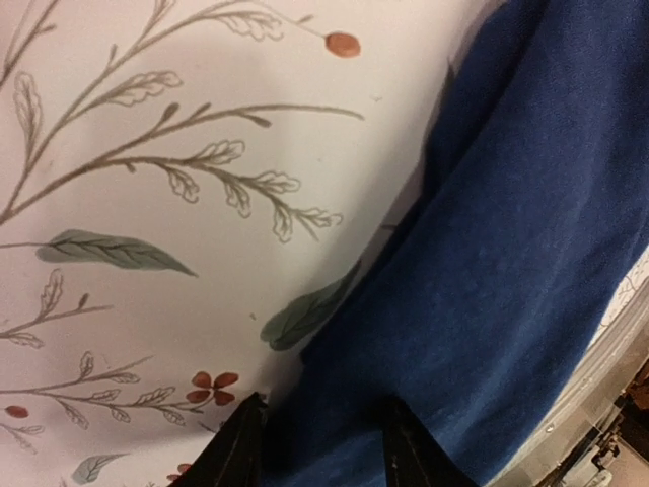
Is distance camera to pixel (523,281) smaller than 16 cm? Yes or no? Yes
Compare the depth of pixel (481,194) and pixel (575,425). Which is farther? Pixel (575,425)
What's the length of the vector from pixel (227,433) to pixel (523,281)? 8.4 cm
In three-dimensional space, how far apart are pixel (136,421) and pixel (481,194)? 10.8 cm
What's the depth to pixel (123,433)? 8.0 cm
